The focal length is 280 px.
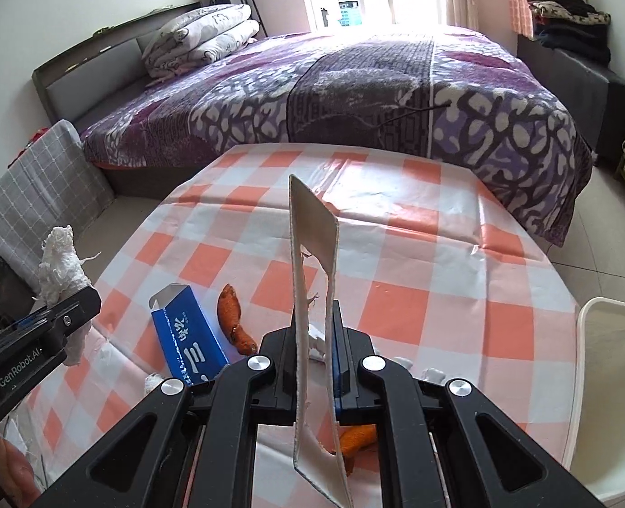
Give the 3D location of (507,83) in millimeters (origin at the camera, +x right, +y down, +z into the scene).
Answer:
(360, -311, 347)

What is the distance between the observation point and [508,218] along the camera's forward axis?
0.974ft

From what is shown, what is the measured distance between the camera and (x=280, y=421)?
6.8 centimetres

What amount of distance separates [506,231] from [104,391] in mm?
512

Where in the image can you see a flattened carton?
(316, 308)

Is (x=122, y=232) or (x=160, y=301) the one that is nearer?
(x=160, y=301)

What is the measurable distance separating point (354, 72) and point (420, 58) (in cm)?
19.4

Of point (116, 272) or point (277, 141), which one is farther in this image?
point (277, 141)

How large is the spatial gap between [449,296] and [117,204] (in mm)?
1363

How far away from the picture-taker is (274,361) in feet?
0.26

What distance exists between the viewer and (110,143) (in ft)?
2.56

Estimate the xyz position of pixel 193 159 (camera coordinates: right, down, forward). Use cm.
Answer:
(-31.1, -24.3, 64.7)

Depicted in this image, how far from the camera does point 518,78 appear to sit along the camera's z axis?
357 millimetres

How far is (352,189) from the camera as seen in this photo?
346mm

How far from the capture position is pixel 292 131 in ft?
1.60

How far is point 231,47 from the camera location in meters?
1.30

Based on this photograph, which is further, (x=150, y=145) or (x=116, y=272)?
(x=150, y=145)

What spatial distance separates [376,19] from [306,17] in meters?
0.62
